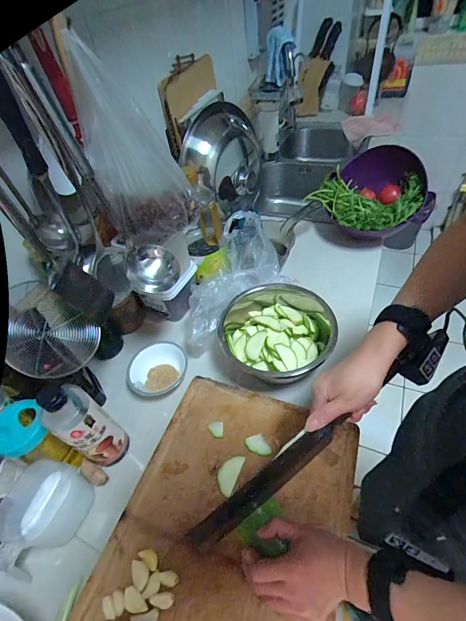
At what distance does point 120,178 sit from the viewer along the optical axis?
49.4 centimetres

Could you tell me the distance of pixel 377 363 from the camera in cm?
36.1

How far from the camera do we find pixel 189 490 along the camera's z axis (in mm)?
477

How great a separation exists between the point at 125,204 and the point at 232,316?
12.12 inches

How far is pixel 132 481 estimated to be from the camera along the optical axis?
24.64 inches

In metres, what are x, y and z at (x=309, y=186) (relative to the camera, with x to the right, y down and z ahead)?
(0.321, -0.521, 1.315)

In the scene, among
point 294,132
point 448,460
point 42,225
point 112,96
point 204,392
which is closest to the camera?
point 448,460

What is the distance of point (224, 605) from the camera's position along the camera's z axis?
1.278 ft

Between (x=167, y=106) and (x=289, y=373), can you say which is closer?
(x=289, y=373)

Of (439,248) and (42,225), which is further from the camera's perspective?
(42,225)

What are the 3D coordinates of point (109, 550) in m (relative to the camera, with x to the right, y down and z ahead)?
(-0.175, 0.339, 0.443)

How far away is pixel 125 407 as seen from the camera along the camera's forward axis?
642 mm

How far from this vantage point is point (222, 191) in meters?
0.836

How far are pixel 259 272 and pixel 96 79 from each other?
0.427 meters

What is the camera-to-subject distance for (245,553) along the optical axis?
0.377 meters

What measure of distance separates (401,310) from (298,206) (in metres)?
1.062

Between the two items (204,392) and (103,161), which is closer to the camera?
(103,161)

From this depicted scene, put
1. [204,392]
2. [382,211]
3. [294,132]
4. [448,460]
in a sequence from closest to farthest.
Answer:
[448,460] < [204,392] < [382,211] < [294,132]

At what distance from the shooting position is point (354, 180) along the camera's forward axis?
858 mm

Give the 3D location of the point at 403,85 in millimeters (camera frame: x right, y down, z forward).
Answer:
(742, -977, 1360)

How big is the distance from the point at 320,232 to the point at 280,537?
721 mm

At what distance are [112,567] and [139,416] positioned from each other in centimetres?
25.7

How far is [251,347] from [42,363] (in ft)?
1.154
